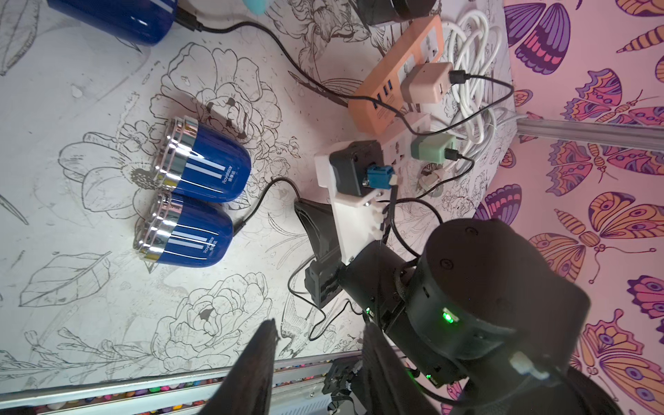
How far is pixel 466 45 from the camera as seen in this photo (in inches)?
14.60

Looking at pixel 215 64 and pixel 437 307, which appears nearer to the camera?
pixel 437 307

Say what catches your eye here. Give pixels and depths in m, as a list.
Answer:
- orange power strip (380, 97): 0.279 m
- green charger (431, 147): 0.324 m

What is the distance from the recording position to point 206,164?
0.184 metres

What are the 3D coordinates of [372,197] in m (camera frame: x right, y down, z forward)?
(0.038, -0.004, 0.172)

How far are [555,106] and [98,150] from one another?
3.057 feet

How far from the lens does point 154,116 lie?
182 millimetres

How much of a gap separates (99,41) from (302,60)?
158mm

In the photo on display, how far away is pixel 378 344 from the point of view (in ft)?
0.258

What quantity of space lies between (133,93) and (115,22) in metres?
0.045

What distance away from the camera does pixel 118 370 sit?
22.5 cm

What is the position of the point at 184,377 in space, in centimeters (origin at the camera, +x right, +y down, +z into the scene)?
(-16.0, 19.1, 27.3)

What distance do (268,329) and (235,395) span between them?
0.028 m

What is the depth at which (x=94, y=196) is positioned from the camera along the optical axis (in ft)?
0.575

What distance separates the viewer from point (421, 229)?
20.72 inches

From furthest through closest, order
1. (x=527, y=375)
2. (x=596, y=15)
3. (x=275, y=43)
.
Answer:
(x=596, y=15)
(x=275, y=43)
(x=527, y=375)

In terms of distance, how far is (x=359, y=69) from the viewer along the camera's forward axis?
285mm

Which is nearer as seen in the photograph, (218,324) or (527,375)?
(527,375)
